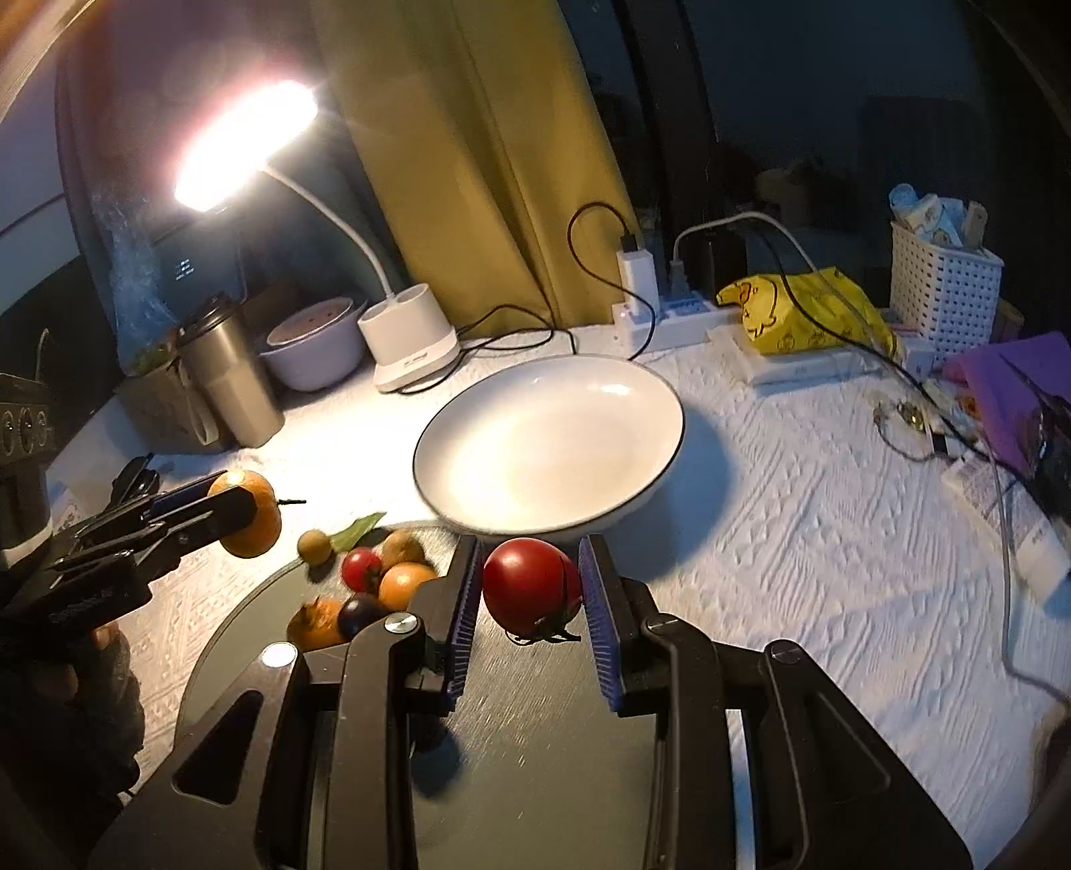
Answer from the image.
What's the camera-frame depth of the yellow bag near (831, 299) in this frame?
246 mm
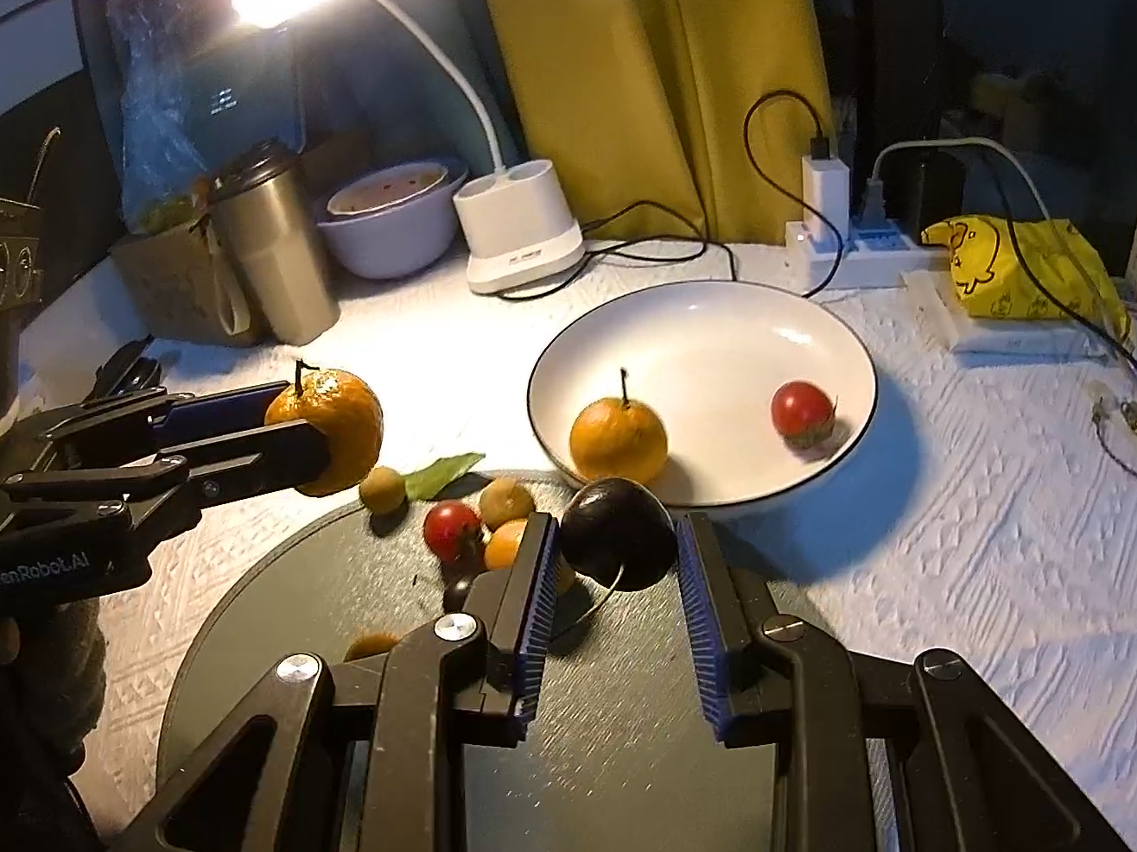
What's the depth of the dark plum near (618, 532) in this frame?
119 mm
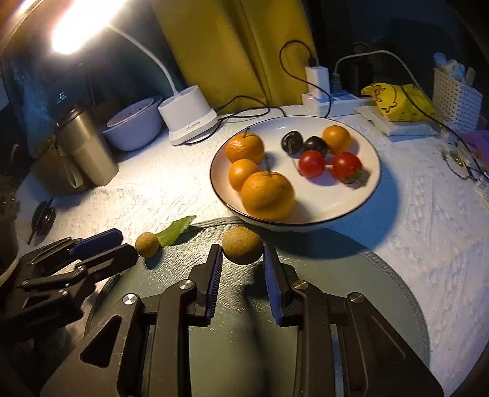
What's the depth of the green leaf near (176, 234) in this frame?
172 mm
